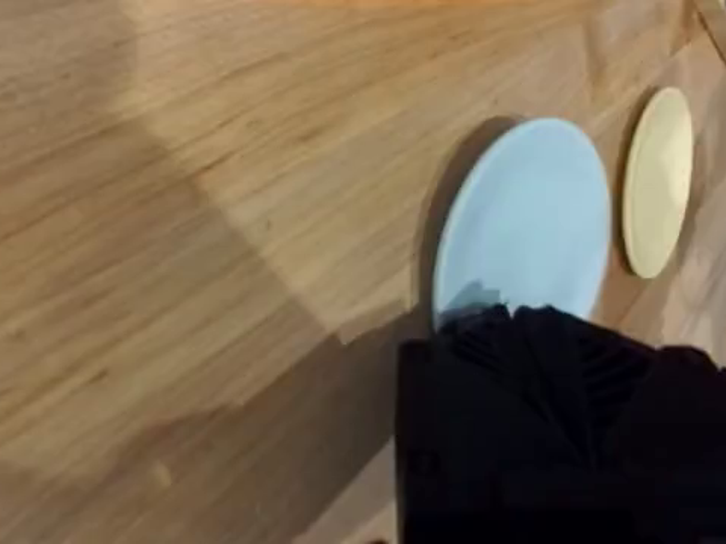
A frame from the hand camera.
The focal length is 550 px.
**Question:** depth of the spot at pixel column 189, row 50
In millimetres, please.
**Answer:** approx. 119 mm

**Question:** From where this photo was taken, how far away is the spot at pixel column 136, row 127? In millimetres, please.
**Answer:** approx. 113 mm

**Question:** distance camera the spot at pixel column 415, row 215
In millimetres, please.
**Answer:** approx. 179 mm

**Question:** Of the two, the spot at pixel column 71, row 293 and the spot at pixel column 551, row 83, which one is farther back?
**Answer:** the spot at pixel column 551, row 83

